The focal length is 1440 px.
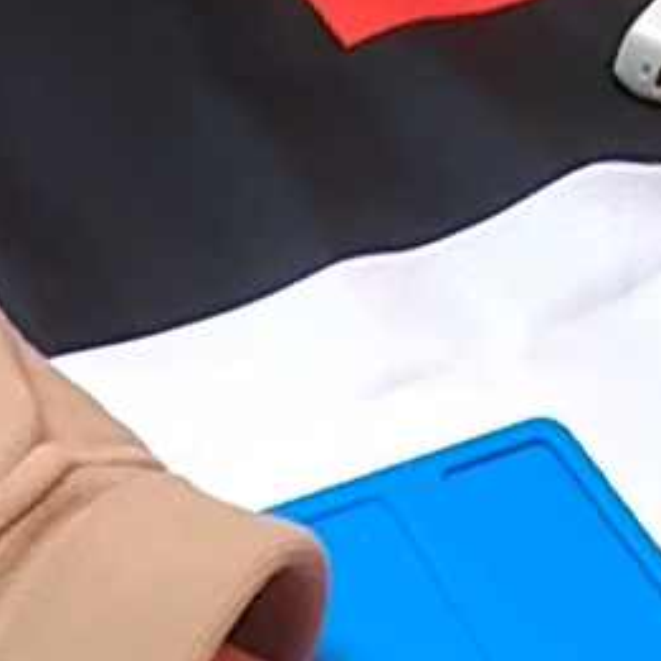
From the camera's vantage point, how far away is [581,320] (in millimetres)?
314

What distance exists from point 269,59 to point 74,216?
7.9cm

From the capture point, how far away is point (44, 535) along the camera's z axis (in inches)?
7.48

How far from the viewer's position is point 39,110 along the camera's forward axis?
1.111 feet

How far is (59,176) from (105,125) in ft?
0.08

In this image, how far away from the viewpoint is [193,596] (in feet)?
0.60

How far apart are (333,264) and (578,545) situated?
0.08 metres

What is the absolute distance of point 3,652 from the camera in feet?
0.59

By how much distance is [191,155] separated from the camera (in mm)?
343

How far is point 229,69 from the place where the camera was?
36.3cm

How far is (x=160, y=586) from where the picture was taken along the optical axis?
18.7 centimetres

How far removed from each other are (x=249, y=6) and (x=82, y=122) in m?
0.06

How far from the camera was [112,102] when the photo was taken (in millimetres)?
348

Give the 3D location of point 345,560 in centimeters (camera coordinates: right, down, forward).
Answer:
(0.3, 4.2, 26.0)

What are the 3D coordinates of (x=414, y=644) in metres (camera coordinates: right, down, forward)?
(0.015, 0.056, 0.253)

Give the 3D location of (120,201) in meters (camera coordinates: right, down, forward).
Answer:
(-0.047, -0.029, 0.321)

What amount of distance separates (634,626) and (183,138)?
159 millimetres
